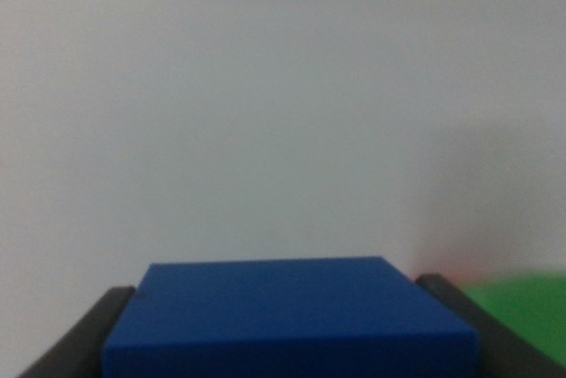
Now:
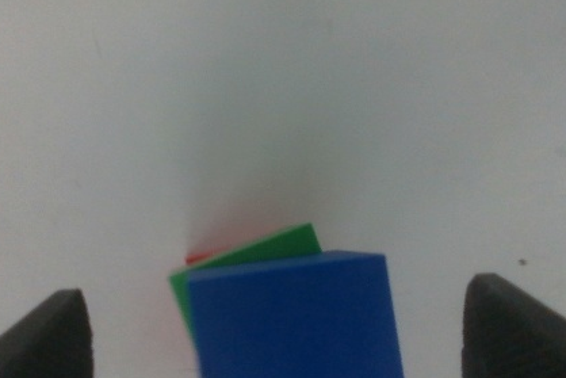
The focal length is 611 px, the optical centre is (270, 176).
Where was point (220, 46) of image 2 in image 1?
[461, 110]
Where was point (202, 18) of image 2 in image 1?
[450, 85]
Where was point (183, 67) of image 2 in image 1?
[431, 122]
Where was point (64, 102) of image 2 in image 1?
[336, 136]
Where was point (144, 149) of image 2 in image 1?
[393, 184]
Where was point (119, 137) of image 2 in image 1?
[376, 171]
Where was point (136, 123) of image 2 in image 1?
[389, 162]
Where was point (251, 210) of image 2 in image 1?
[473, 248]
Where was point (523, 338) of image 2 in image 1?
on the gripper
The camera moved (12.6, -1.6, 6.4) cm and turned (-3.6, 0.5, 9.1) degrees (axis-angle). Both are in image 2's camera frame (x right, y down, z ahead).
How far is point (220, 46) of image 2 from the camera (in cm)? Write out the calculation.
Same point in image 1: (461, 110)
Lens distortion: small
Without the rotation = (461, 110) rotated by (3.6, -0.5, -9.1) degrees = (441, 42)
Shift in x = 441 - 220 = 221 px
Pixels from centre = 441 - 270 = 171 px
Depth = (focal length · move right - pixels from centre · move ahead) / shift = (611 · 12.6 - 171 · 6.4) / 221 = (7698.6 - 1094.4) / 221 = 6604.2 / 221 = 29.9 cm
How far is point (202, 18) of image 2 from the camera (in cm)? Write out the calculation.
Same point in image 1: (450, 85)
Lens distortion: small
Without the rotation = (450, 85) rotated by (3.6, -0.5, -9.1) degrees = (427, 18)
Shift in x = 427 - 202 = 225 px
Pixels from centre = 427 - 270 = 157 px
Depth = (focal length · move right - pixels from centre · move ahead) / shift = (611 · 12.6 - 157 · 6.4) / 225 = (7698.6 - 1004.8) / 225 = 6693.8 / 225 = 29.8 cm
